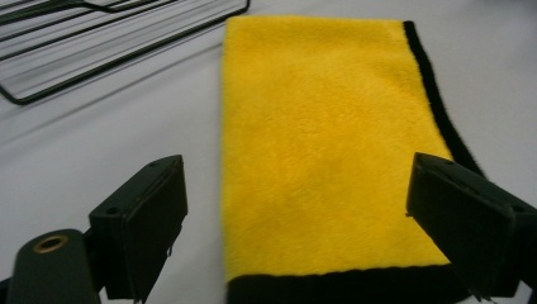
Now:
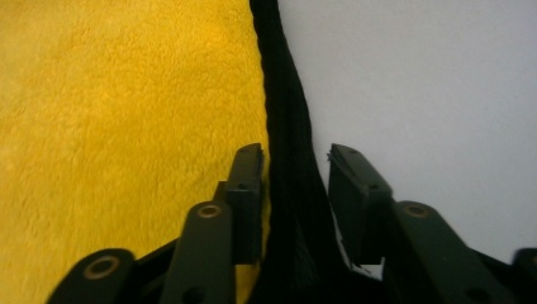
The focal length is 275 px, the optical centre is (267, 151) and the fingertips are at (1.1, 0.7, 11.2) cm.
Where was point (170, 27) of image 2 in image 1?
[356, 75]
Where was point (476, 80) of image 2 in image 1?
out of view
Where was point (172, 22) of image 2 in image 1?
[357, 72]
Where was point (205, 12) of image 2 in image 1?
[378, 68]
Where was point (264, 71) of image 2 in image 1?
[433, 113]
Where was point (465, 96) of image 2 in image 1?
out of view
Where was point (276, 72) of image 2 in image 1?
[441, 116]
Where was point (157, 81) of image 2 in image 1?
[360, 110]
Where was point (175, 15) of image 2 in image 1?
[358, 69]
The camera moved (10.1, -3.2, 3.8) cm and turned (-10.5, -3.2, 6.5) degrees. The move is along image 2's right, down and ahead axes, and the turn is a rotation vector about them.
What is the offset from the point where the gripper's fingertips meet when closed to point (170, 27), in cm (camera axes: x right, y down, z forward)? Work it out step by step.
Match in image 1: (356, 75)
Lens distortion: small
Corrected for the turn = (356, 75) rotated by (10.5, 3.2, -6.5) degrees = (368, 3)
Shift in x = 368 - 170 = 198 px
Pixels from centre = 368 - 267 = 101 px
Depth = (focal length × move right - pixels from centre × move ahead) / shift = (275 × 10.1 - 101 × 3.8) / 198 = (2777.5 - 383.8) / 198 = 2393.7 / 198 = 12.1 cm
Right of the camera = (x - centre x) × depth / focal length = (170 - 267) × 12.1 / 275 = -4.3 cm
Down from the camera = (y - centre y) × depth / focal length = (27 - 151) × 12.1 / 275 = -5.5 cm
From the fingertips = (right, down, depth) - fingertips = (-4.3, -5.5, 12.1) - (1.1, 0.7, 11.2) = (-5.4, -6.2, 0.9) cm
Between the fingers? no
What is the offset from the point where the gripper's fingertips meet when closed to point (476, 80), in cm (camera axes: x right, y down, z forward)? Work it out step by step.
Match in image 1: out of view, so can't triangulate
Depth ≈ 13.1 cm
Right of the camera = (x - centre x) × depth / focal length = (476 - 267) × 13.1 / 275 = 10.0 cm
Down from the camera = (y - centre y) × depth / focal length = (80 - 151) × 13.1 / 275 = -3.4 cm
From the fingertips = (right, down, depth) - fingertips = (10.0, -3.4, 13.1) - (1.1, 0.7, 11.2) = (8.9, -4.1, 1.9) cm
Between the fingers? no
